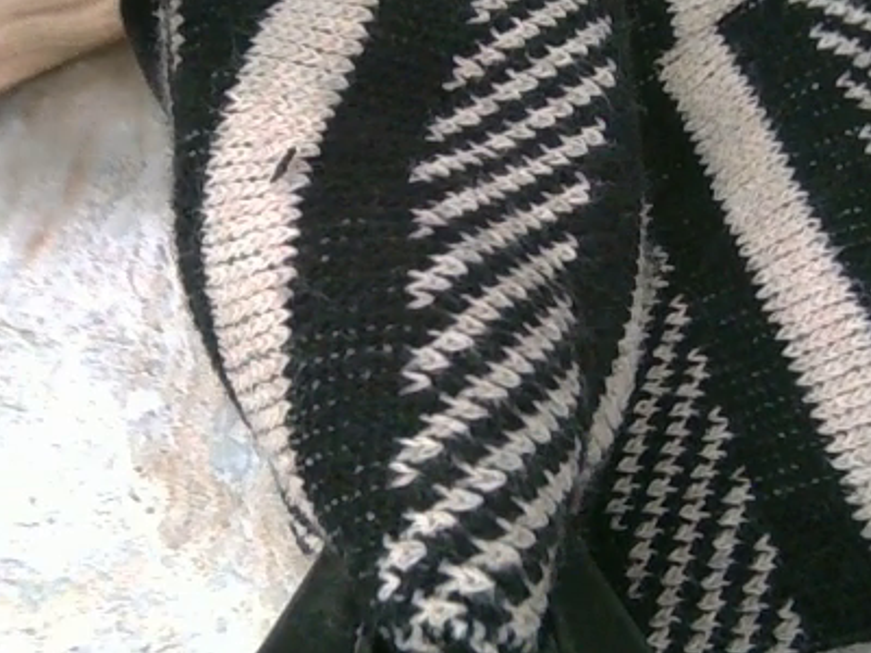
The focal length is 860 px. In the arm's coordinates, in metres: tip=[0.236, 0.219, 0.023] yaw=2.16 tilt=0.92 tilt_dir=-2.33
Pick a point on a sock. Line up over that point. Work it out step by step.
Sock: pixel (427, 292)
Spot straight below the gripper: (453, 538)
Gap right in the picture ≈ 0.008 m, ignoring height (the point only appears left of the landing spot because of the viewpoint)
Gap up in the picture ≈ 0.017 m
Picture right, in the arm's axes = (cos(yaw), sin(yaw)) = (cos(2.16), sin(2.16)) = (-0.556, 0.831)
Picture up, in the arm's axes = (-sin(yaw), cos(yaw)) = (-0.831, -0.556)
Move = gap right × picture right + gap up × picture up = 0.008 × (-0.556, 0.831) + 0.017 × (-0.831, -0.556) = (-0.019, -0.003) m
Target = tip + move = (0.236, 0.219) + (-0.019, -0.003) = (0.217, 0.216) m
Length of the move = √((-0.019)² + (-0.003)²) = 0.019 m
Lined up before the move (within 0.02 m)? 0.019 < 0.02, so yes
